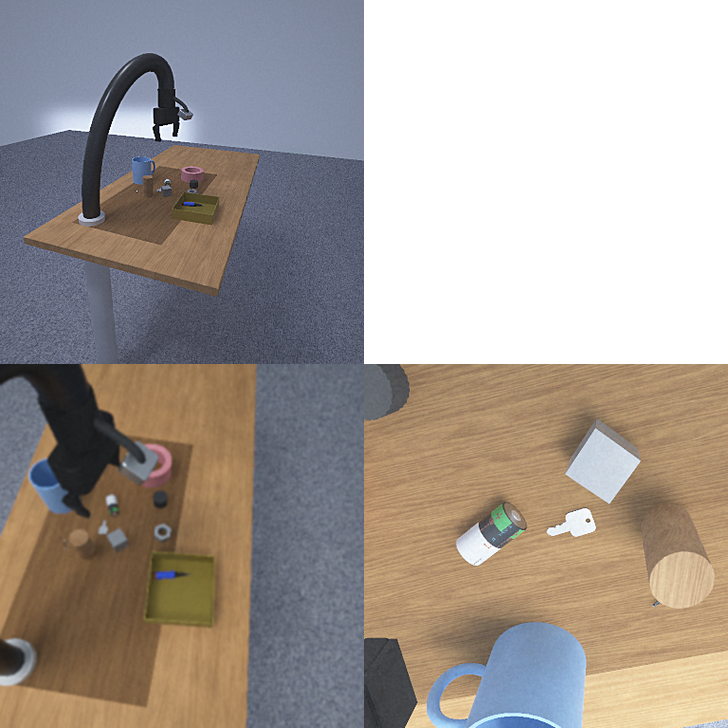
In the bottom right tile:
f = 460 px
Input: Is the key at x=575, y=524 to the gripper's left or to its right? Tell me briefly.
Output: That's left.
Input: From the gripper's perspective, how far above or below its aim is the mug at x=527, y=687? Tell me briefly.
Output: You need 15.9 cm down.
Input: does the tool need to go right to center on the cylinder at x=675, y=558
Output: yes
